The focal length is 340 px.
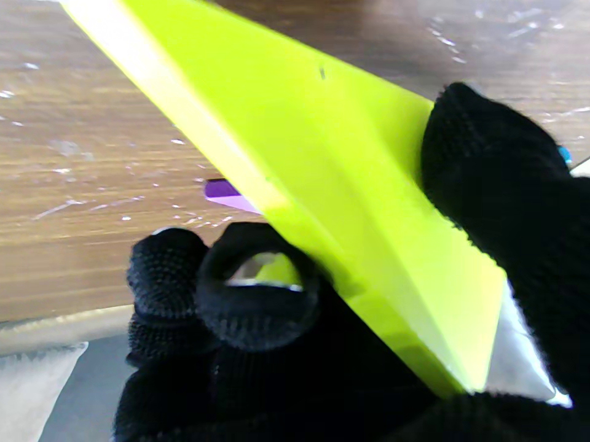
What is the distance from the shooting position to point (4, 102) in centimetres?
9.1

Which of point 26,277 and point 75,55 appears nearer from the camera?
point 75,55

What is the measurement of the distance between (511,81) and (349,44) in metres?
0.07

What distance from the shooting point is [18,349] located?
41.2 cm

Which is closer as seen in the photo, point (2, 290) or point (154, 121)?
point (154, 121)

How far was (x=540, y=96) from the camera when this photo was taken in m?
0.12

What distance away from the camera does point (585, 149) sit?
0.18 meters

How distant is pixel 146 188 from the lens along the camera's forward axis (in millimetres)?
150

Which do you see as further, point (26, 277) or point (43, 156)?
point (26, 277)

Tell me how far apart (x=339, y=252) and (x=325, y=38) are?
0.183ft

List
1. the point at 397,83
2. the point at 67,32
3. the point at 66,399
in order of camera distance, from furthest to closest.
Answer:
the point at 66,399 > the point at 397,83 > the point at 67,32

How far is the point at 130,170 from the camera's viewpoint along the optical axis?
0.13 m

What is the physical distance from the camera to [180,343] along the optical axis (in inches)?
3.86

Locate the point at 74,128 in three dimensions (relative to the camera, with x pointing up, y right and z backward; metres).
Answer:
(0.028, -0.067, -0.104)

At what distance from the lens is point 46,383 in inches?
15.34

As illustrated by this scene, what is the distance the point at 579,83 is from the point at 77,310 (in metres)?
0.48

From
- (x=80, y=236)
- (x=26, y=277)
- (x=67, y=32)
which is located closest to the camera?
(x=67, y=32)

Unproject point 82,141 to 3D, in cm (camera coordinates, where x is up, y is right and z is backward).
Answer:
(2.6, -6.8, -11.1)

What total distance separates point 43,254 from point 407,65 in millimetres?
228

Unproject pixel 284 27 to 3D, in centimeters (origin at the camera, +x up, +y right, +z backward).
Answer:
(4.7, -0.2, -8.0)

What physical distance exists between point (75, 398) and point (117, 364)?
0.05 meters

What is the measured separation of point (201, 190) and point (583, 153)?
8.41 inches

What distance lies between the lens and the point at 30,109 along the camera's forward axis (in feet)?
0.31
